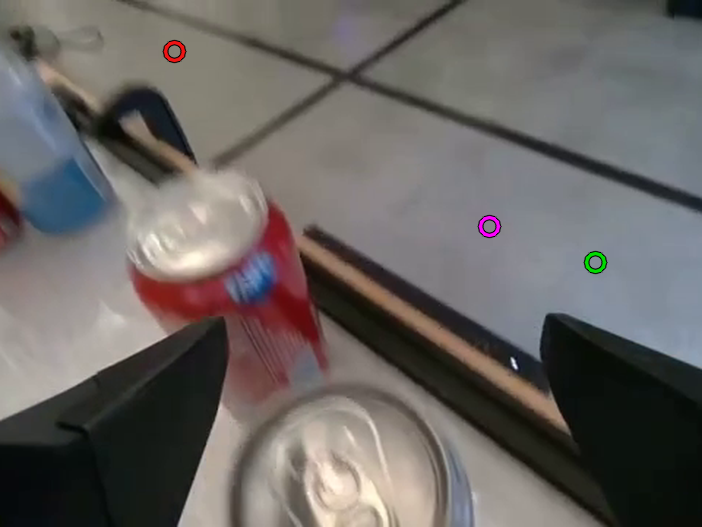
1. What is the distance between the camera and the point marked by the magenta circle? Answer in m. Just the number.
1.53
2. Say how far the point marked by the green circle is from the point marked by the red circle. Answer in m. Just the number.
2.41
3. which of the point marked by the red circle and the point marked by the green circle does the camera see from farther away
point marked by the red circle
